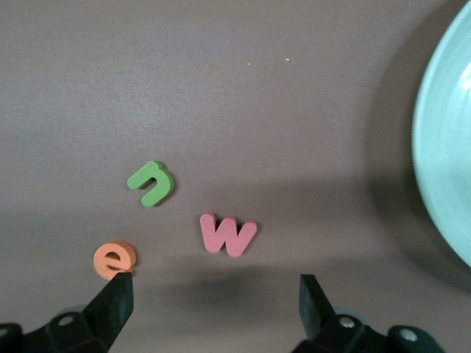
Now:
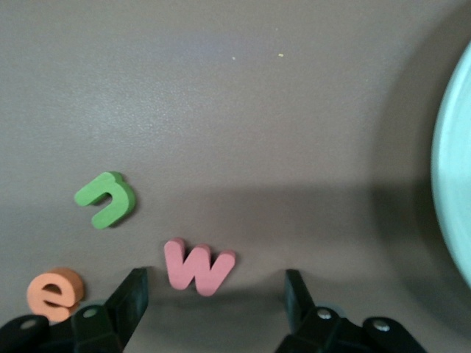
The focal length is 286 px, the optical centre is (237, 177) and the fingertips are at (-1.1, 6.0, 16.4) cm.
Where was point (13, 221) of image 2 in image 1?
[78, 204]
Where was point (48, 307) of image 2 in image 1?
[110, 270]
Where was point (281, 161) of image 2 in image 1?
[291, 147]
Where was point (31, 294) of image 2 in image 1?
[96, 261]
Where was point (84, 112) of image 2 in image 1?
[129, 114]
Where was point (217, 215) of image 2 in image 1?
[240, 192]
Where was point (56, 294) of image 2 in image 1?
[116, 260]
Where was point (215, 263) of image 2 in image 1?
[241, 230]
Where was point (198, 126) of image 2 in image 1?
[222, 120]
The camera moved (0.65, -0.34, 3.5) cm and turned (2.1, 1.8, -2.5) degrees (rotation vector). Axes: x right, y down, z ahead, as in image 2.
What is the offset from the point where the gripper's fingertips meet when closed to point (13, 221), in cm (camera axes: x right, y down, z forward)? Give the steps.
Same point in image 1: (78, 204)
Lens distortion: small
With the camera's turn undone = (78, 204) rotated by (-2.1, -1.8, 2.5) degrees = (64, 208)
Disparity in x = 64 - 13 = 51 px
Pixels from centre = 64 - 237 = -173 px
Depth = (focal length * move right - pixels from centre * move ahead) / disparity = (286 * 0.65 - (-173) * 3.5) / 51 = (185.9 - (-605.5)) / 51 = 791.4 / 51 = 15.5 cm
Right of the camera: about -12.3 cm
Down from the camera: about 2.4 cm
Offset = (right, down, depth) - fingertips = (-12.3, 2.4, 15.5) - (-1.1, 6.0, 16.4) = (-11.2, -3.6, -0.9) cm
Between the fingers? no
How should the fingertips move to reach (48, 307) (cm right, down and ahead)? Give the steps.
Same point in image 1: (110, 270)
Lens distortion: small
With the camera's turn undone = (110, 270) rotated by (-2.1, -1.8, 2.5) degrees = (93, 277)
Disparity in x = 93 - 48 = 45 px
Pixels from centre = 93 - 237 = -144 px
Depth = (focal length * move right - pixels from centre * move ahead) / disparity = (286 * 0.65 - (-144) * 3.5) / 45 = (185.9 - (-504)) / 45 = 689.9 / 45 = 15.3 cm
Right of the camera: about -10.3 cm
Down from the camera: about 7.0 cm
Offset = (right, down, depth) - fingertips = (-10.3, 7.0, 15.3) - (-1.1, 6.0, 16.4) = (-9.2, 1.0, -1.1) cm
Between the fingers? no
